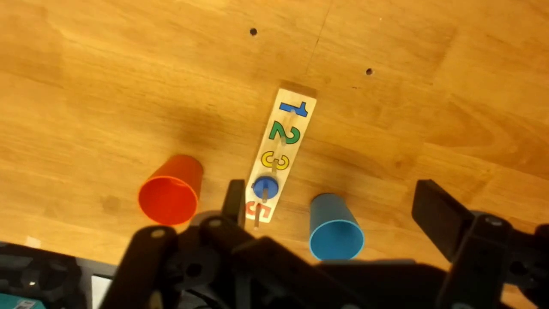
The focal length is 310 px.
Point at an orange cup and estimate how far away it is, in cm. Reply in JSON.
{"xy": [170, 189], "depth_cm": 47.7}
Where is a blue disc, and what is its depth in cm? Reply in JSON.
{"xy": [266, 181], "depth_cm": 46.8}
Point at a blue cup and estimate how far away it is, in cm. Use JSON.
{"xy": [336, 235], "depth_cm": 48.7}
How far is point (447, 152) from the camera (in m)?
0.469
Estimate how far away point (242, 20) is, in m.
0.393
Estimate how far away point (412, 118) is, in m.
0.447
